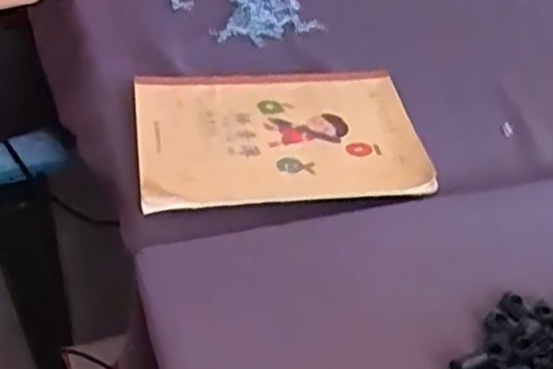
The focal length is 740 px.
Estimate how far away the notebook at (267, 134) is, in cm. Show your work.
Edges: (137, 148), (416, 130)
Physical size ≈ 21.2 cm
Apparent size = √((416 − 137)² + (148 − 130)²) = 280 px
Distance = focal length × physical size / apparent size = 740 × 21.2 / 280 = 56.0 cm
